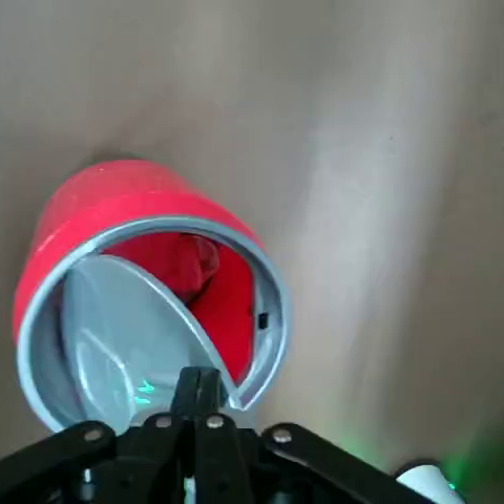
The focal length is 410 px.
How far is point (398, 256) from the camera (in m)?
0.562
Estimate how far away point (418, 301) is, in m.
0.603
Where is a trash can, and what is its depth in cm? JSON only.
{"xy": [145, 282], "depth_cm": 18.7}
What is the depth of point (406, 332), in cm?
61.5
